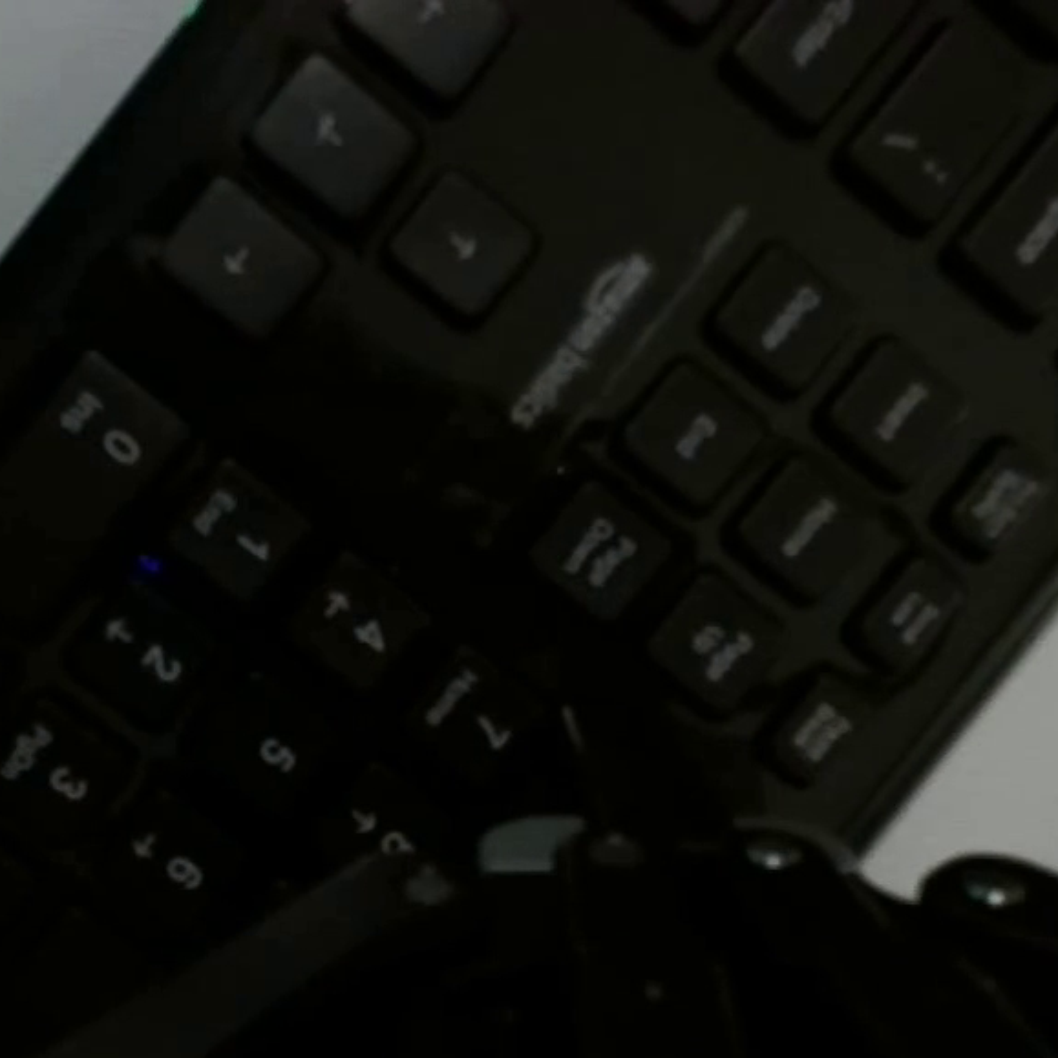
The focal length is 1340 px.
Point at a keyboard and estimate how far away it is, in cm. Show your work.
Location: (560, 349)
Edges: (150, 69), (962, 724)
Apparent size = √((962 − 150)² + (724 − 69)²) = 1043 px
Actual size ≈ 13.4 cm
Depth = focal length × actual size / apparent size = 1340 × 13.4 / 1043 = 17.2 cm
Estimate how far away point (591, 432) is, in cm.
17.0
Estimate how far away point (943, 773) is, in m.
0.203
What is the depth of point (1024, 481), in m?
0.174
